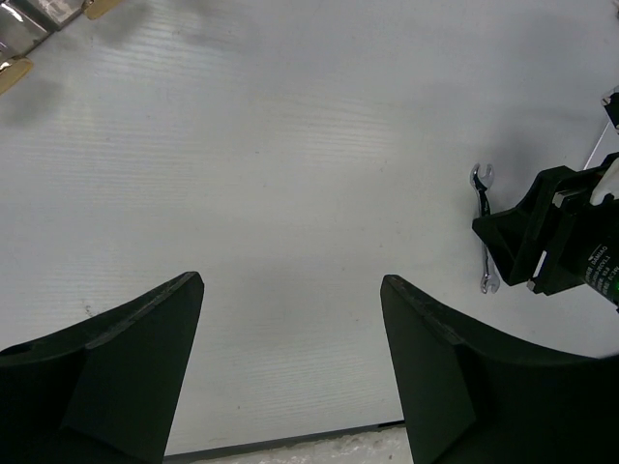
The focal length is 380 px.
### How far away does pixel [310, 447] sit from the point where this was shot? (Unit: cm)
37.1 cm

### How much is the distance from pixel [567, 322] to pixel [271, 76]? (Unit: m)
0.426 m

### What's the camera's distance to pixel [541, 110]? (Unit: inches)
13.8 in

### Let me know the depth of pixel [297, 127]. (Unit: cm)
28.9 cm

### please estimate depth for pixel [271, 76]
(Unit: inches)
10.8 in

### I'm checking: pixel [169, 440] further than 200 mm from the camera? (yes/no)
yes

